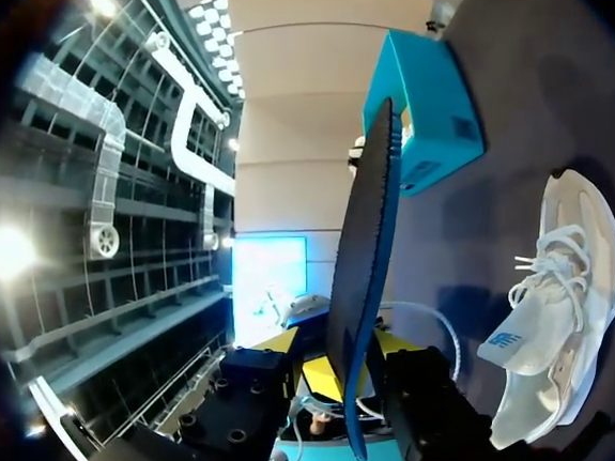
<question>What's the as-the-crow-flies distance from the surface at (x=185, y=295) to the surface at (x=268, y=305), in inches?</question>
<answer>Straight line: 225.2 in.</answer>
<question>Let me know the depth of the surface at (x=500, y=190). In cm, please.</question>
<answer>About 25.1 cm from the camera.</answer>
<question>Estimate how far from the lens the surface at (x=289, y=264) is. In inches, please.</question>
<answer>Maybe 71.6 in.</answer>
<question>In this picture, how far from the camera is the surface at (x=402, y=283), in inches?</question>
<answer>That's 28.4 in.</answer>
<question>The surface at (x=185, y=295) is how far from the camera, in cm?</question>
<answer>Somewhere near 607.9 cm.</answer>
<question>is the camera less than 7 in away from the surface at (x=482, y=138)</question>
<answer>no</answer>
